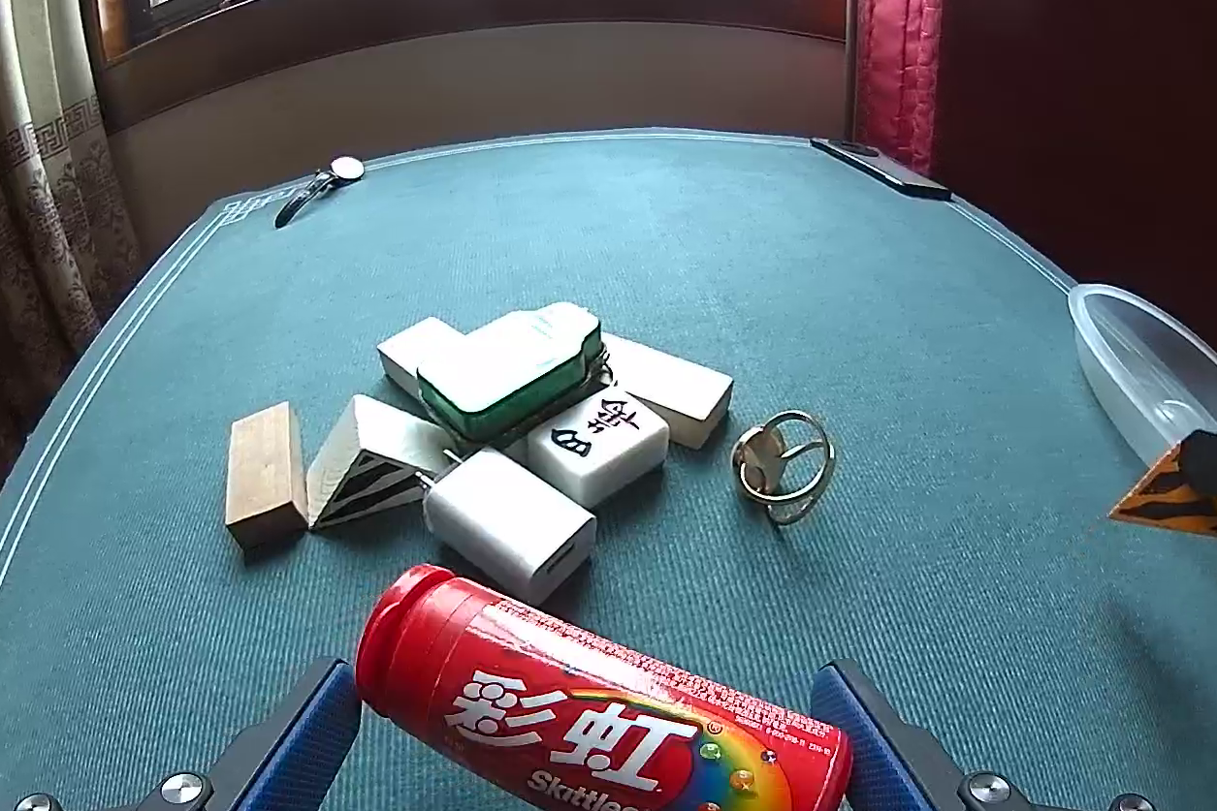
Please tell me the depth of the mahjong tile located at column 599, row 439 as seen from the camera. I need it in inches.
7.5 inches
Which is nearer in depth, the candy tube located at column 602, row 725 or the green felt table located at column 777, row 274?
The candy tube
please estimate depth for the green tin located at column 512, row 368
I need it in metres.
0.194 metres
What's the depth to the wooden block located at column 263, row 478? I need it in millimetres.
193 millimetres
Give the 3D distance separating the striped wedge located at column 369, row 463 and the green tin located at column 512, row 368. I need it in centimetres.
5.6 centimetres
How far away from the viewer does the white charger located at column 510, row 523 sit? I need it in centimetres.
16.8 centimetres
